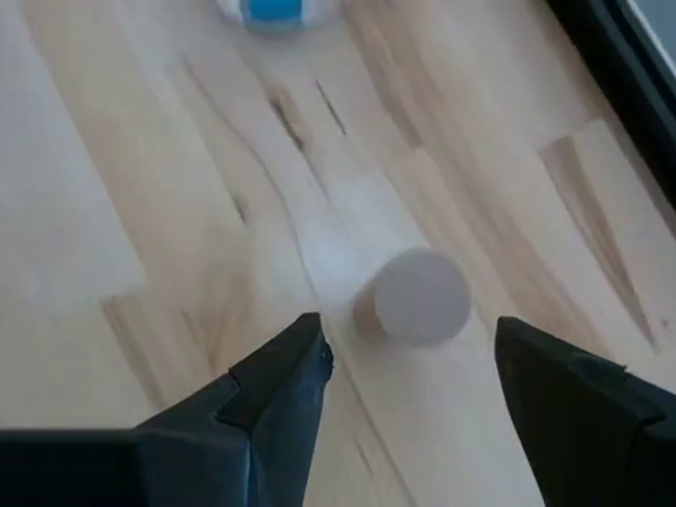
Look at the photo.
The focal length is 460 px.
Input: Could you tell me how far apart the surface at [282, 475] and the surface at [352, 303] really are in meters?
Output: My estimate is 0.119 meters.
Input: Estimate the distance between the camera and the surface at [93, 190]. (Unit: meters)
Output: About 0.196 meters.
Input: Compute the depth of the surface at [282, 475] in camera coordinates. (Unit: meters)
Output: 0.076 meters or so.
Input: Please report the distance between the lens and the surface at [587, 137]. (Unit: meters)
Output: Estimated at 0.215 meters.
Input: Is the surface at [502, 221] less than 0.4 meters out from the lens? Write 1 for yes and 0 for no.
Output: 1
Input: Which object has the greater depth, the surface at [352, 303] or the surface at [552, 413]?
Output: I'd go with the surface at [352, 303].
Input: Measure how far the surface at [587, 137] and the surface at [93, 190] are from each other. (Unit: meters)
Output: Roughly 0.227 meters in a straight line.
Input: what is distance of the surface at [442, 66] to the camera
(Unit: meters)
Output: 0.217 meters or so.
